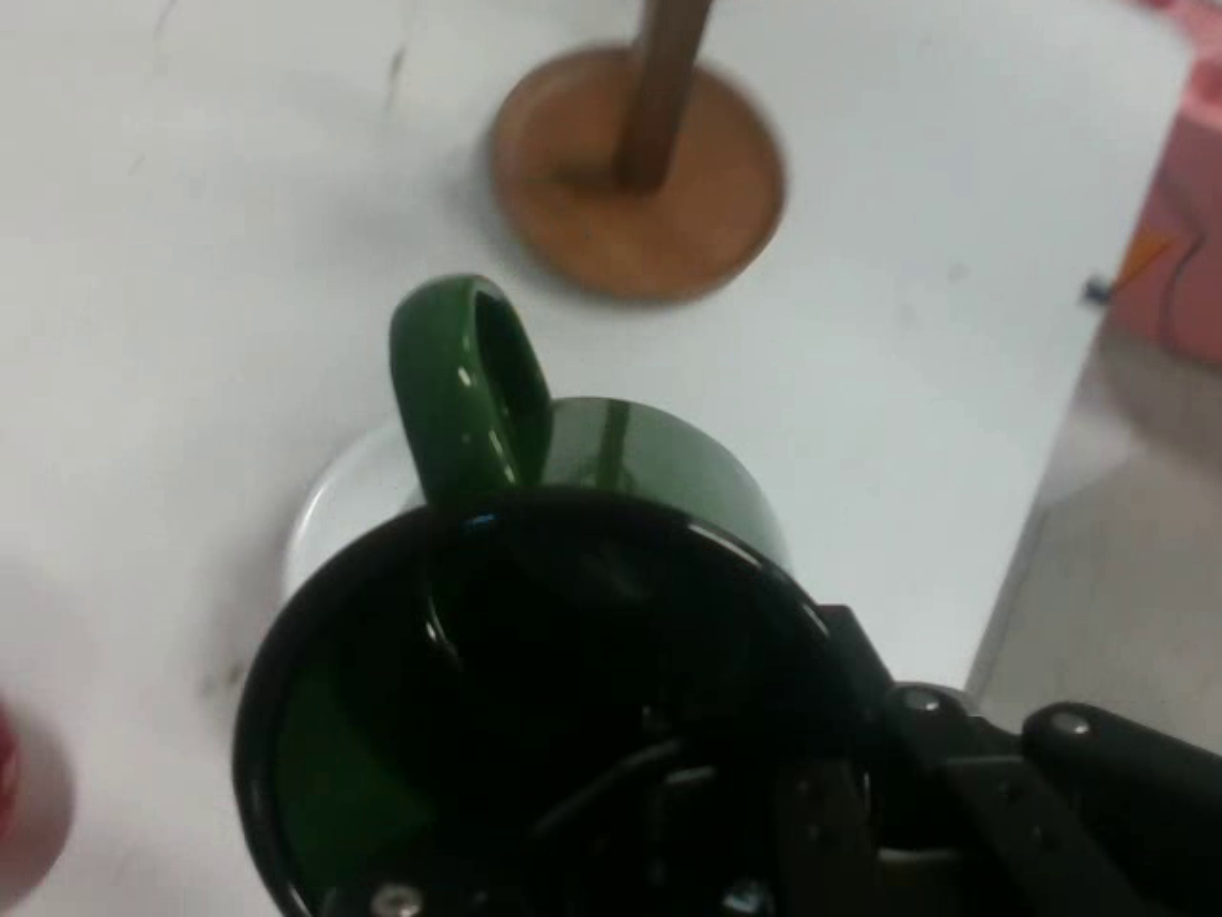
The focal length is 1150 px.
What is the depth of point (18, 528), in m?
0.476
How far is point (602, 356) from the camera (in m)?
0.547
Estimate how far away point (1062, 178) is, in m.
0.628
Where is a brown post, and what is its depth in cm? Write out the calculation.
Pixel: (652, 115)
Opposite edges: (637, 87), (685, 99)
Size in the image = √((685 − 637)² + (99 − 87)²) = 49 px
True size ≈ 2.3 cm
Depth = focal length × true size ÷ size in the image = 1150 × 2.3 ÷ 49 = 54.0 cm
